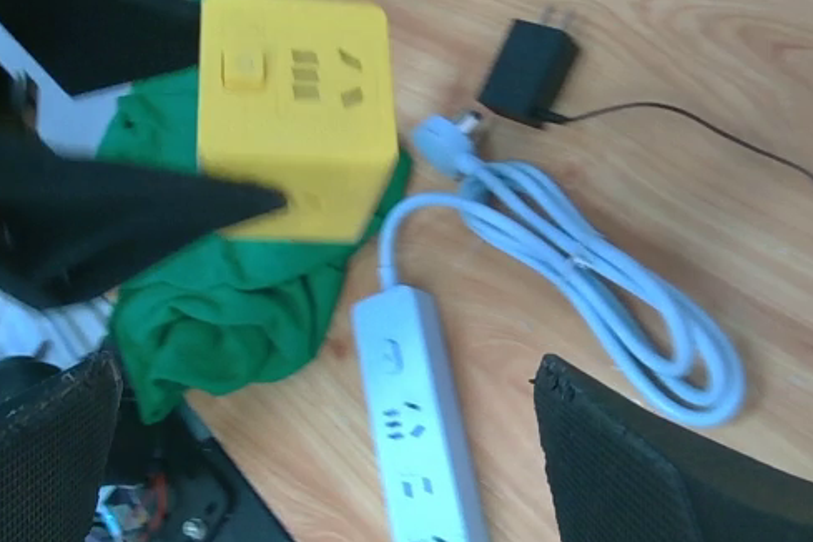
Would an arrow drawn from the gripper pointing toward the black plug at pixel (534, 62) aim to the left or right?

right

If the yellow cube at pixel (300, 133) were nudged slightly to the left from the camera's view, would the yellow cube at pixel (300, 133) and the black plug end up further apart or closer together?

further apart

In the OpenGL convention, where the camera looks down the negative z axis, which object has the more negative z value, the black plug or the yellow cube at pixel (300, 133)?

the black plug

Want the green cloth at pixel (221, 320) farther from the image centre? Push it from which side, right or left?

right

